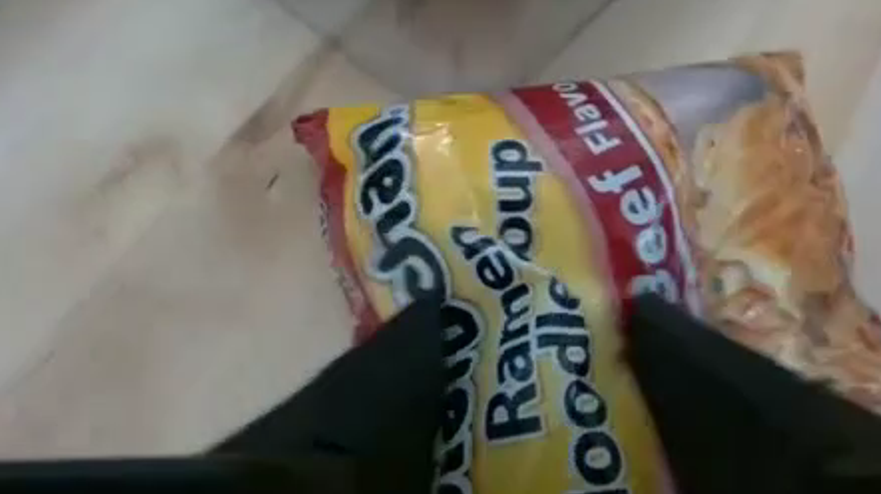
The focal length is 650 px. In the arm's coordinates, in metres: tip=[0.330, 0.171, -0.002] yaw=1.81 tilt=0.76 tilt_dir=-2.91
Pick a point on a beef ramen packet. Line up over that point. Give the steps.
Beef ramen packet: at (565, 261)
Spot straight below the gripper: (538, 331)
Gap right in the image ~ 0.002 m
Gap up in the image ~ 0.006 m
Image right, in the arm's axes = (cos(yaw), sin(yaw)) = (cos(1.81), sin(1.81)) = (-0.237, 0.972)
Image up, in the arm's axes = (-sin(yaw), cos(yaw)) = (-0.972, -0.237)
Move = gap right * image right + gap up * image up = 0.002 * (-0.237, 0.972) + 0.006 * (-0.972, -0.237) = (-0.006, 0.001) m
Goal = tip + move = (0.330, 0.171) + (-0.006, 0.001) = (0.324, 0.172) m
Distance to move = sqrt((-0.006)**2 + 0.001**2) = 0.006 m
Lined up before moving (within 0.02 m)? 0.006 < 0.02, so yes
